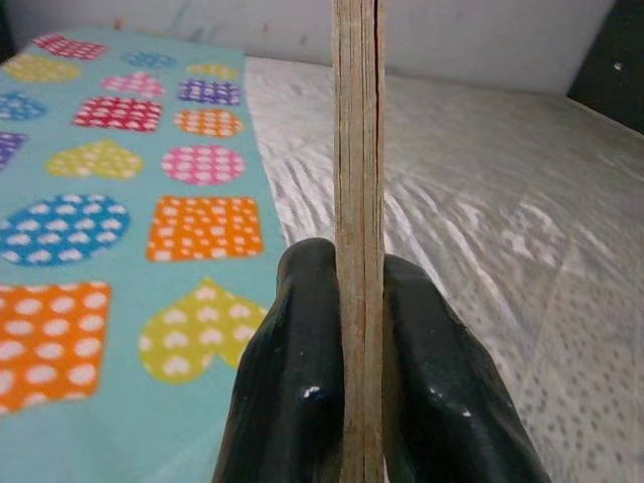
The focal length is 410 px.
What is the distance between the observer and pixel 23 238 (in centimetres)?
44.1

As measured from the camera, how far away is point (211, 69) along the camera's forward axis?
3.290 ft

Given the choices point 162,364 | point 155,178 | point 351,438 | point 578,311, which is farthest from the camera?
point 155,178

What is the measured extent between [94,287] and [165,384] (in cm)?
14.1

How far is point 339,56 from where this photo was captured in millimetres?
80

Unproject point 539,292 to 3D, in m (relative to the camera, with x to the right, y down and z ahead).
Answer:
(0.271, 0.066, 0.519)

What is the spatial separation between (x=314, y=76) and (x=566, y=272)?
0.852 meters

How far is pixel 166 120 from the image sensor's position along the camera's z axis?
29.06 inches

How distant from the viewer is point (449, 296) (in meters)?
0.482

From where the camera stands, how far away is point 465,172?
0.790m

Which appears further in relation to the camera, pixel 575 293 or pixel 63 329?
pixel 575 293

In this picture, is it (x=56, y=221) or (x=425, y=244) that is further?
(x=425, y=244)

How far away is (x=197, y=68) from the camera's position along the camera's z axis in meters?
0.988

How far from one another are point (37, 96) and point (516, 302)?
0.835 m

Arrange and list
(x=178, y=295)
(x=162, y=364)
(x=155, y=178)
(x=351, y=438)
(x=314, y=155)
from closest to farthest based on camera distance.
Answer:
(x=351, y=438) → (x=162, y=364) → (x=178, y=295) → (x=155, y=178) → (x=314, y=155)

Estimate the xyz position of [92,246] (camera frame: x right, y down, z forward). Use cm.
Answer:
(-25.8, 0.6, 45.0)

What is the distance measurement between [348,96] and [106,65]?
3.285 ft

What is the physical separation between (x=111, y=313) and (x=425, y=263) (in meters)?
0.360

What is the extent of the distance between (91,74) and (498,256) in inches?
33.17

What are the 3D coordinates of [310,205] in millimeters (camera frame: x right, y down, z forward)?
(-23, -50, 594)

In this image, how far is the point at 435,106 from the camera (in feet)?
3.739

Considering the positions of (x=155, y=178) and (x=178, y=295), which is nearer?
(x=178, y=295)

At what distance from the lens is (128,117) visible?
0.720 metres
